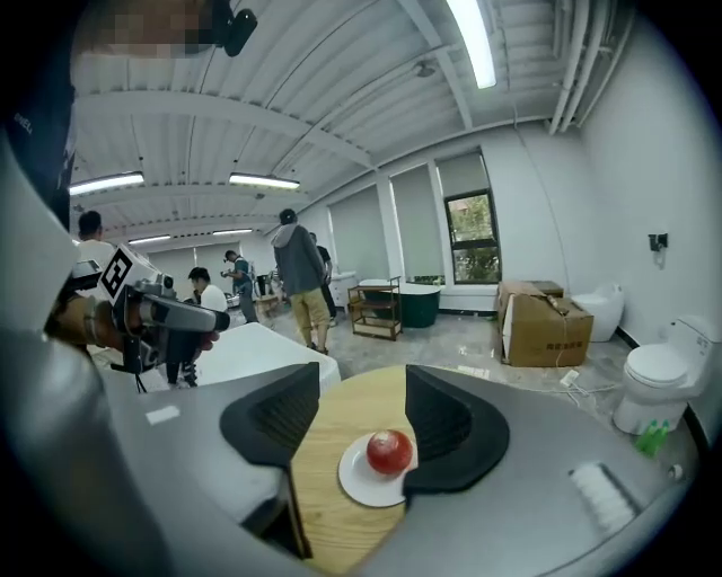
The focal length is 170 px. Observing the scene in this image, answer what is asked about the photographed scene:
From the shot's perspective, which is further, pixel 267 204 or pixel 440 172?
pixel 267 204

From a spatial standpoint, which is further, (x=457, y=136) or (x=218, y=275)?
(x=218, y=275)

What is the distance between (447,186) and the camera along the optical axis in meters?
2.346

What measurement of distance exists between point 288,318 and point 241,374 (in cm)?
230.7

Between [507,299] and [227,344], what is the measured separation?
104.63 inches

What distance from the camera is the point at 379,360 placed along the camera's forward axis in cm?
171.1

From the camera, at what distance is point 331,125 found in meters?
1.717

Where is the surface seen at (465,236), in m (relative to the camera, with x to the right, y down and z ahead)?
(1.636, -0.719, 2.382)

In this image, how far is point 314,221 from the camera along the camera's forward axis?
4235 millimetres

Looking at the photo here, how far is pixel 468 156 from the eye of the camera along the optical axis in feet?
6.591

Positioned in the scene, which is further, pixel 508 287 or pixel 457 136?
pixel 457 136

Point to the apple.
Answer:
(389, 450)

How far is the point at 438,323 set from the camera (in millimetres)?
2290

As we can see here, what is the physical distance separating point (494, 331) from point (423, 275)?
4.862 feet

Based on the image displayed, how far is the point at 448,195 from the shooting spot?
237.8cm

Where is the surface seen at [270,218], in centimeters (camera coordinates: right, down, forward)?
(-279.8, -196.3, 469.0)

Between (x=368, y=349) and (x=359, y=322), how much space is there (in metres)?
0.631

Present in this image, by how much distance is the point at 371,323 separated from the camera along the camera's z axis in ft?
8.029
